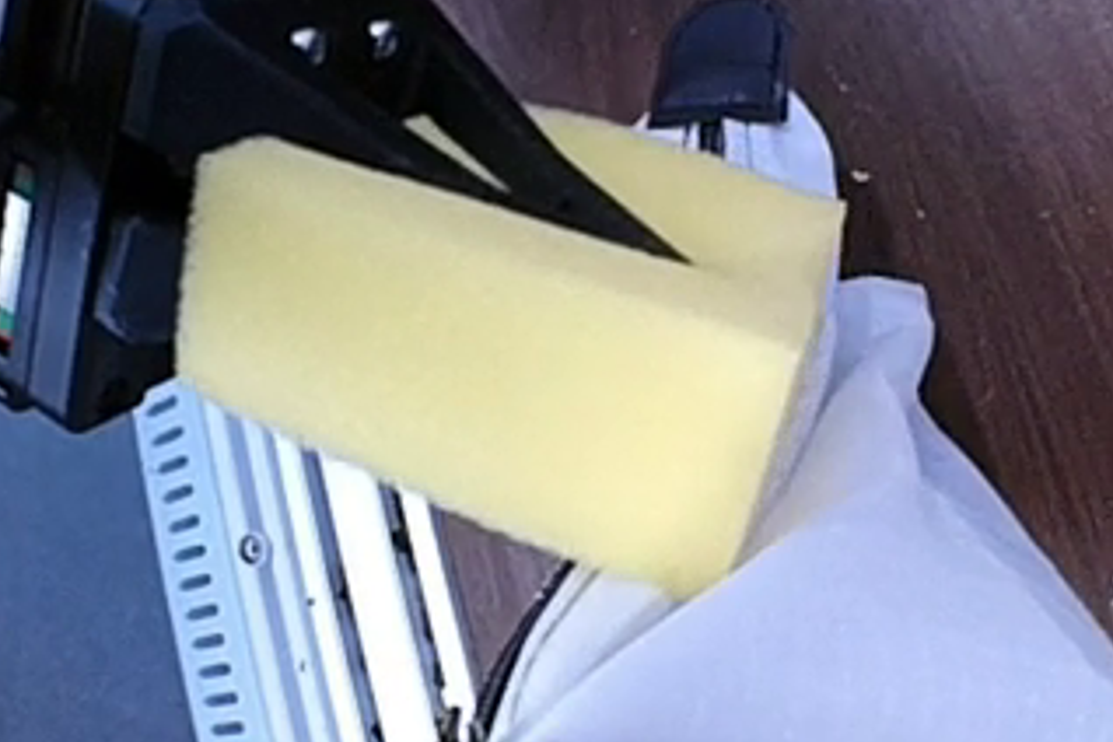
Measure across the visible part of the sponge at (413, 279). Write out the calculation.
Real size ≈ 6.9 cm
Opposite edges: (195, 203), (787, 410)
Apparent size = √((787 - 195)² + (410 - 203)²) = 627 px
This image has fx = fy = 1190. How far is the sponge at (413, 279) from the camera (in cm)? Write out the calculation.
Distance = focal length · real size / apparent size = 1190 · 6.9 / 627 = 13.1 cm
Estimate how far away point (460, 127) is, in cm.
18.3
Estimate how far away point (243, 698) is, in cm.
38.7
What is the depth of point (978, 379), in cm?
26.9
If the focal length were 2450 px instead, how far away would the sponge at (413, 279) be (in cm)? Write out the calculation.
Distance = focal length · real size / apparent size = 2450 · 6.9 / 627 = 27.0 cm
